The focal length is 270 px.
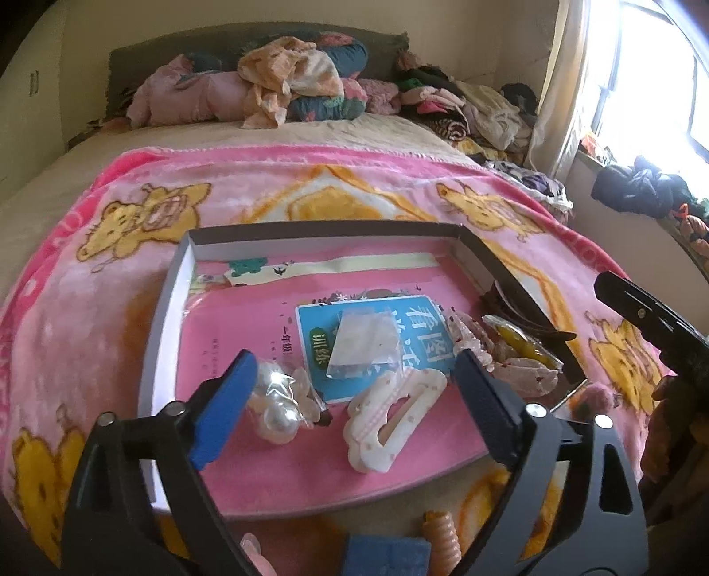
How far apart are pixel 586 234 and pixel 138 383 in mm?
1904

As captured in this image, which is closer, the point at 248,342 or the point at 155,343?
the point at 155,343

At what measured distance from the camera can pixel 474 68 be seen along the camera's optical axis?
1.592 metres

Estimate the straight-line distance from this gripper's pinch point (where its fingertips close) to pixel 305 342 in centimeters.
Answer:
7.0

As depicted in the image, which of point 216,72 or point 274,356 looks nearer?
point 274,356

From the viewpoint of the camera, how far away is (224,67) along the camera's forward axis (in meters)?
1.089

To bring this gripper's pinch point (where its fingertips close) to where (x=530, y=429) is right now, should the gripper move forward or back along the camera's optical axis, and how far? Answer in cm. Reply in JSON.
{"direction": "back", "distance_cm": 7.3}

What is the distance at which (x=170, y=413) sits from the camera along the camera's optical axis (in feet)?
0.202

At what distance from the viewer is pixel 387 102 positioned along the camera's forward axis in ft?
4.335

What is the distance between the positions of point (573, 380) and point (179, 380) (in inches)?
11.72

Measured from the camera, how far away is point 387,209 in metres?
0.372

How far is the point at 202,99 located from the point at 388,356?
3.794ft

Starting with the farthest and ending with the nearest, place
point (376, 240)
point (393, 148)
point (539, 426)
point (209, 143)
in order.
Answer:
point (393, 148)
point (209, 143)
point (376, 240)
point (539, 426)

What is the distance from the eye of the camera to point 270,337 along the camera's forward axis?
0.190m

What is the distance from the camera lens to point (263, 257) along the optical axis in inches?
10.04

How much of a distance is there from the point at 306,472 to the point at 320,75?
1.121 meters

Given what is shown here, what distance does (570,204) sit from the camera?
3.499ft

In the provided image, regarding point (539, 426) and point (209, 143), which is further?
point (209, 143)

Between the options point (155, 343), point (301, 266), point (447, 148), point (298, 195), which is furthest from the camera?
point (447, 148)

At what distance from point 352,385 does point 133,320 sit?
0.185 m

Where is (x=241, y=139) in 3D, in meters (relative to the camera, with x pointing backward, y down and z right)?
(-0.636, -0.394, -0.310)

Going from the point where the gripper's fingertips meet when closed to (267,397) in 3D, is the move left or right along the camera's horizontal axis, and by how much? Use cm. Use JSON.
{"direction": "left", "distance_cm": 4.4}

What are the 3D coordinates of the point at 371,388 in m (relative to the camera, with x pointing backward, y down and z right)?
(-0.139, 0.057, 0.010)

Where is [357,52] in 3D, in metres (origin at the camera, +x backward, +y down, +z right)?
(-0.925, -1.050, 0.018)

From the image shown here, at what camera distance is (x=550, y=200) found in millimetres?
1044

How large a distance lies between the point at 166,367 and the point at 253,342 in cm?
6.7

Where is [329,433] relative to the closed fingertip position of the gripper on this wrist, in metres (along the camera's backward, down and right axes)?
(-0.015, 0.056, -0.015)
